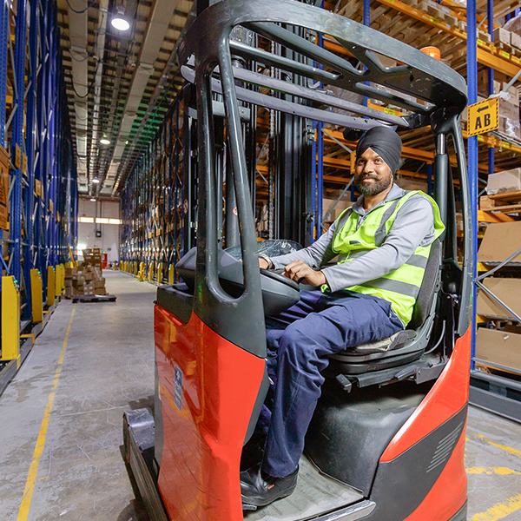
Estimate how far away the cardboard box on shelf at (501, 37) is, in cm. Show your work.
Edges: (494, 29), (509, 44)
Actual size ≈ 30.8 cm
Size in the image = sqrt((509 - 494)^2 + (44 - 29)^2) = 21 px
Focal length ≈ 360 px
Depth = focal length * actual size / size in the image = 360 * 30.8 / 21 = 528.0 cm
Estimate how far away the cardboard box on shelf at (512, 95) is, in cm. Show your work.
Edges: (513, 85), (513, 105)
Actual size ≈ 28.3 cm
Size in the image = 105 - 85 = 20 px
Depth = focal length * actual size / size in the image = 360 * 28.3 / 20 = 509.4 cm
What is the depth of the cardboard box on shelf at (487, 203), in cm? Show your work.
Edges: (487, 195), (487, 211)
Actual size ≈ 19.0 cm
Size in the image = 211 - 195 = 16 px
Depth = focal length * actual size / size in the image = 360 * 19.0 / 16 = 427.5 cm
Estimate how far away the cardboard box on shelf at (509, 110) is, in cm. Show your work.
Edges: (511, 97), (511, 120)
Actual size ≈ 29.1 cm
Size in the image = 120 - 97 = 23 px
Depth = focal length * actual size / size in the image = 360 * 29.1 / 23 = 455.5 cm
